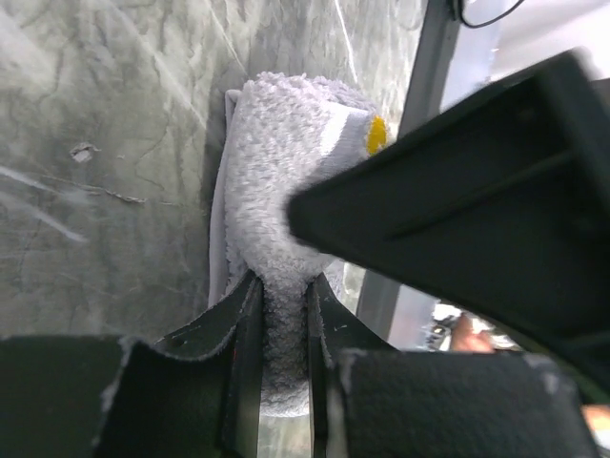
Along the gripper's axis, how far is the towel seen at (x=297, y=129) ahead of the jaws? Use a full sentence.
The approach depth from the fingertips to the towel seen at (x=297, y=129) is about 0.016 metres.
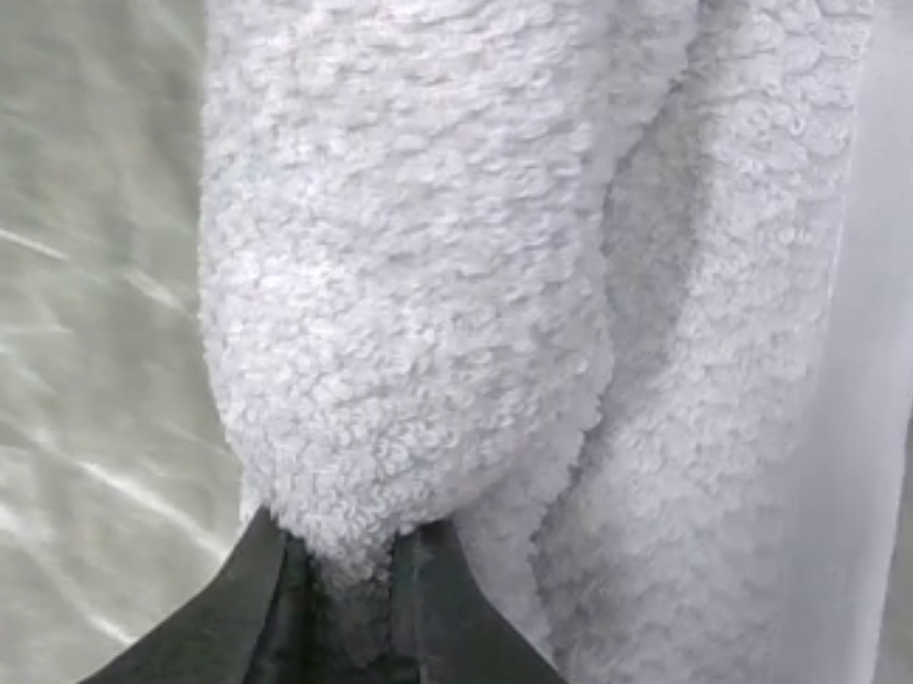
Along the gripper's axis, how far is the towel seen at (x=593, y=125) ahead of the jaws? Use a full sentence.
The approach depth from the fingertips to the towel seen at (x=593, y=125) is about 0.014 metres.
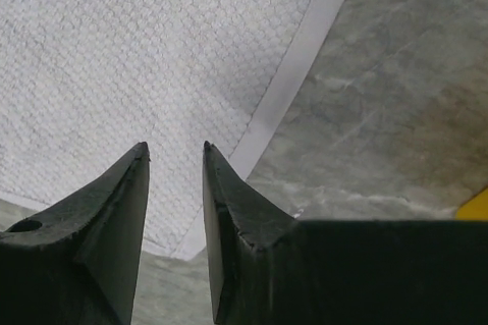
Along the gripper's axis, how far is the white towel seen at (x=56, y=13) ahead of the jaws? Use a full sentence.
The approach depth from the fingertips to the white towel seen at (x=56, y=13) is about 0.066 metres.
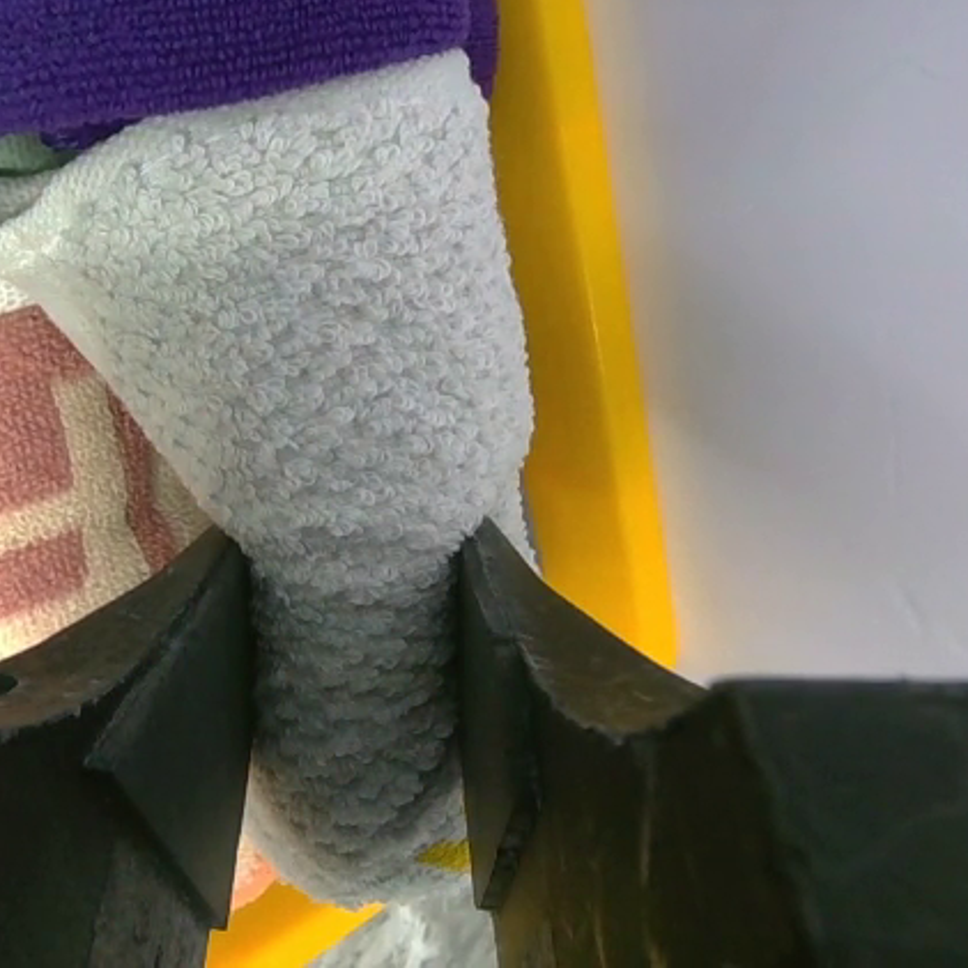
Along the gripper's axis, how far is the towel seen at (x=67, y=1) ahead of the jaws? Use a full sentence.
The approach depth from the fingertips to the towel seen at (x=67, y=1) is about 0.010 metres.
